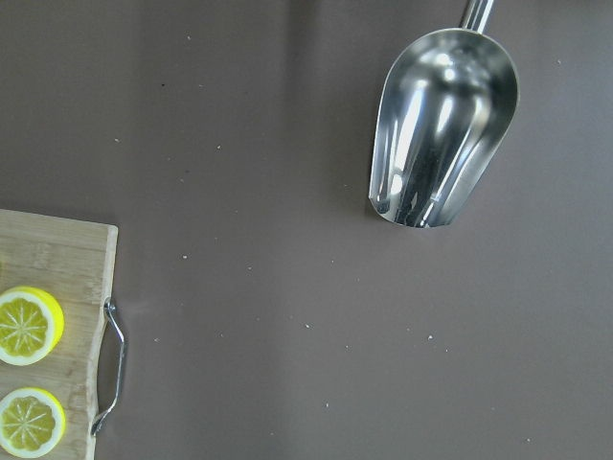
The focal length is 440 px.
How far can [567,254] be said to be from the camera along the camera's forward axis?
0.361m

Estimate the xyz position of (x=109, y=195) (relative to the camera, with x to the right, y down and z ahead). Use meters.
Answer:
(-0.165, -0.027, 0.370)

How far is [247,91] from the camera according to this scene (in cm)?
36.3

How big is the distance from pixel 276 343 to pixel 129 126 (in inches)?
8.56

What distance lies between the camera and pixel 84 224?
1.171 ft

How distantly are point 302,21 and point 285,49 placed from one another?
0.084 feet

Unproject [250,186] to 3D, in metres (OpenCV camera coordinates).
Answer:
(-0.047, -0.035, 0.366)

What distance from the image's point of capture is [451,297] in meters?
0.366

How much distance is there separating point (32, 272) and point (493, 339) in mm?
381

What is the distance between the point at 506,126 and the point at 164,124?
26.7 cm

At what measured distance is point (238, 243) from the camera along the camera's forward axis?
36.9 centimetres

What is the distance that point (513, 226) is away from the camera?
36.2 centimetres

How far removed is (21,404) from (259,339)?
19.9 cm

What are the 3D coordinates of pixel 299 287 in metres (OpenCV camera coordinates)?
(-0.007, 0.050, 0.369)

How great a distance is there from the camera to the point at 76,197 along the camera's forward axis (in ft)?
1.216

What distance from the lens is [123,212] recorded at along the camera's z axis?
1.215 ft

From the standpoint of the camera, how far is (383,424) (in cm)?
37.2

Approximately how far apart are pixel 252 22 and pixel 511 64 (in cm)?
20.1
